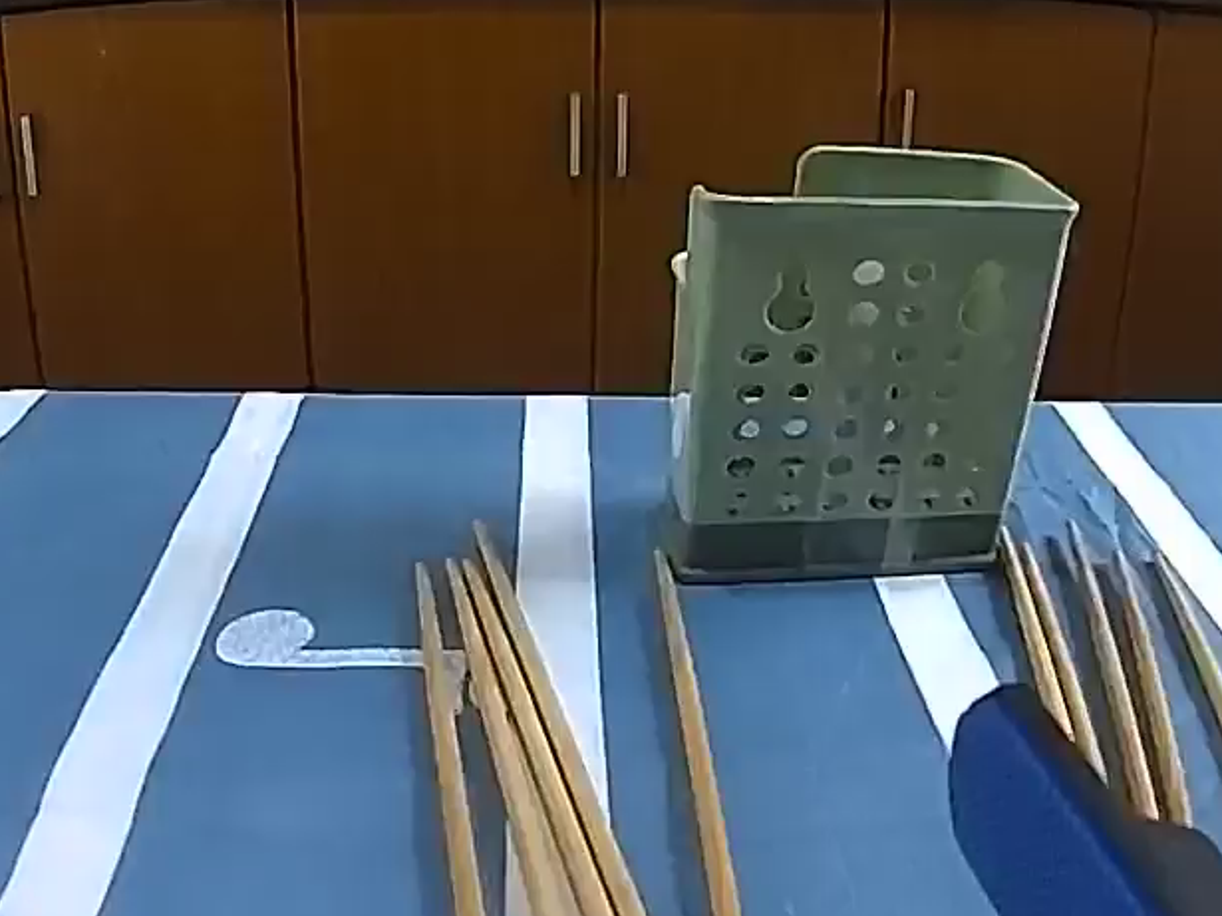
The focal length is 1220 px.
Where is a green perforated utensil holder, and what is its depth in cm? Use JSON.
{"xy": [865, 376], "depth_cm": 39.9}
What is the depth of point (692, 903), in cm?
29.1
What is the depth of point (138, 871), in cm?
30.2
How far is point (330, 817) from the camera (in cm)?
32.5
